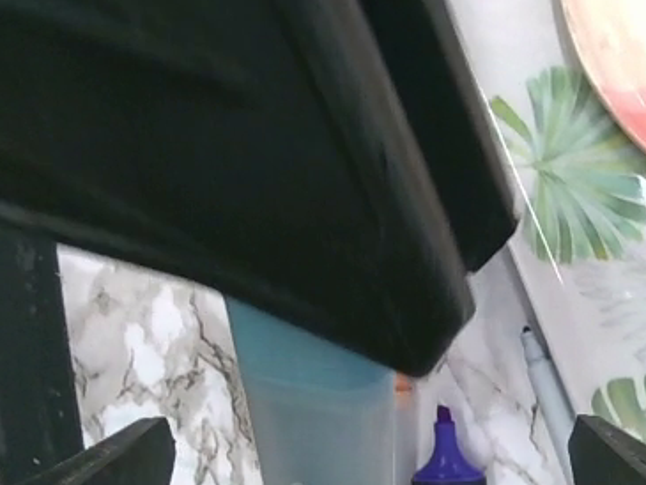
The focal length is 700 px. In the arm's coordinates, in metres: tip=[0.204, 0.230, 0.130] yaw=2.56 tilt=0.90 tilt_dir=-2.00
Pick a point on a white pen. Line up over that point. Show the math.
White pen: pixel (553, 400)
Where the gripper would land: (369, 435)
Gap right in the image: about 0.041 m
Gap up in the image: about -0.001 m
Image right, in the arm's axes = (cos(yaw), sin(yaw)) = (cos(2.56), sin(2.56)) = (-0.836, 0.549)
Image up, in the arm's axes = (-sin(yaw), cos(yaw)) = (-0.549, -0.836)
Move = gap right * image right + gap up * image up = 0.041 * (-0.836, 0.549) + (-0.001) * (-0.549, -0.836) = (-0.034, 0.023) m
Goal = tip + move = (0.204, 0.230) + (-0.034, 0.023) = (0.170, 0.253) m
Length of the move = sqrt((-0.034)^2 + 0.023^2) = 0.041 m
Already lined up (within 0.02 m)? 0.041 >= 0.02, so no
